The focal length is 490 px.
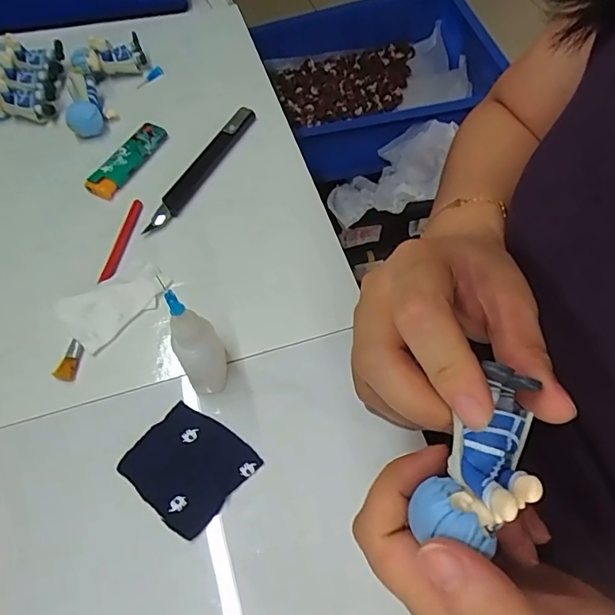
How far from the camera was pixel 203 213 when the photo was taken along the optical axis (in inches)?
14.68

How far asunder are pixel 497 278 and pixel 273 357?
0.519 feet

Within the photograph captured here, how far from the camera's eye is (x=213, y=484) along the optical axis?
0.27 meters

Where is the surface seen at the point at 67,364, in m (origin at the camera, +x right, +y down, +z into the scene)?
(-0.147, 0.035, 0.302)

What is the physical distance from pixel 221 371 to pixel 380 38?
1091 millimetres

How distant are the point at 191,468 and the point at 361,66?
3.545ft

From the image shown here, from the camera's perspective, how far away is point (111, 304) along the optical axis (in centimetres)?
32.1

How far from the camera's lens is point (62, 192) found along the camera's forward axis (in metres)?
0.38

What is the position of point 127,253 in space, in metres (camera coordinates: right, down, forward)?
(-0.126, -0.038, 0.345)

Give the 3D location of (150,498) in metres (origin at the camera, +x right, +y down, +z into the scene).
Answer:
(-0.085, 0.103, 0.267)

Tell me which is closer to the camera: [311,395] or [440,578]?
[440,578]

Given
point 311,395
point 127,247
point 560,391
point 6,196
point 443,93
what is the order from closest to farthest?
point 560,391 → point 311,395 → point 127,247 → point 6,196 → point 443,93

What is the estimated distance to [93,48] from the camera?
432 mm

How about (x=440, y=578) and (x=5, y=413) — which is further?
(x=5, y=413)

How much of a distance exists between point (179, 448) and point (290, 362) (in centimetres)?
8.2

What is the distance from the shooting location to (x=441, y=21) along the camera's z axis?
43.22 inches

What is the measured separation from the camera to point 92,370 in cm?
30.6

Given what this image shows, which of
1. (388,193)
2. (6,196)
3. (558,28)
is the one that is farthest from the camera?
(388,193)

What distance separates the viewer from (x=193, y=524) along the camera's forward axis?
259 millimetres

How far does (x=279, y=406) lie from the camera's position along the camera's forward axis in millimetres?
296

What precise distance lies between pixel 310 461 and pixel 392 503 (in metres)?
0.12

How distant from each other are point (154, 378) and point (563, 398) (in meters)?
0.23

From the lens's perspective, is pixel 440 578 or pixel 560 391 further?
pixel 560 391
